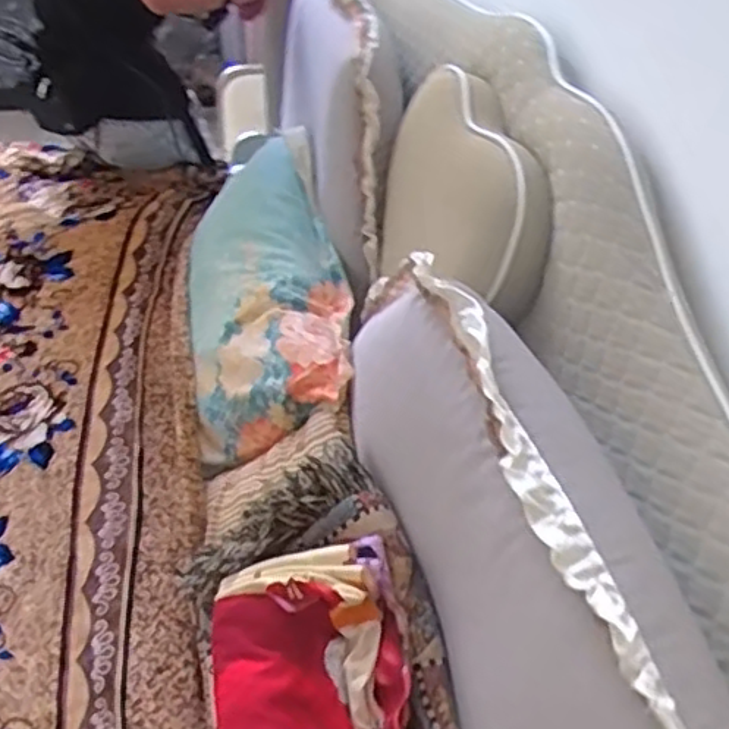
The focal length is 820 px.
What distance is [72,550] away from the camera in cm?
115.4

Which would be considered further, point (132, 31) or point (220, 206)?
point (132, 31)

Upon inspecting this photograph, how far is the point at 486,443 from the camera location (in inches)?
30.97

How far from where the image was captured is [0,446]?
4.135 feet

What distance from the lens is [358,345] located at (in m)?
1.175

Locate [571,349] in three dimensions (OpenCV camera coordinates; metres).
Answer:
(0.240, -0.017, 0.967)

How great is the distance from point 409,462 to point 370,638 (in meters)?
0.201

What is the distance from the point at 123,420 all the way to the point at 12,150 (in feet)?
3.336

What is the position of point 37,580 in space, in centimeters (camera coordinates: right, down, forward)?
(-45.4, 29.9, 111.8)

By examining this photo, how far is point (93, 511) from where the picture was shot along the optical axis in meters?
1.205

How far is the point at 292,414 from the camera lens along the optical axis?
47.97 inches

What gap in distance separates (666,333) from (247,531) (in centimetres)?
53.8

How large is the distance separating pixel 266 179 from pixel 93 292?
0.398 metres

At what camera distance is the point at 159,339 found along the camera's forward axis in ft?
4.749

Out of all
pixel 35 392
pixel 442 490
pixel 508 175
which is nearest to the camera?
pixel 442 490

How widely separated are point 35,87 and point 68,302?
1.762 feet

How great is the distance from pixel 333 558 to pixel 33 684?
0.445m

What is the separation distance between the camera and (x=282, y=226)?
145.2cm

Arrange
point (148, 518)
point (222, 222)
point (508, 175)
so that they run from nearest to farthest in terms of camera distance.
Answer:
1. point (508, 175)
2. point (148, 518)
3. point (222, 222)

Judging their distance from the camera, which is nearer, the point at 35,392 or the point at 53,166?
the point at 35,392

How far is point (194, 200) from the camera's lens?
71.54 inches

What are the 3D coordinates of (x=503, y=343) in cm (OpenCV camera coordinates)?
(13.8, -2.0, 82.2)
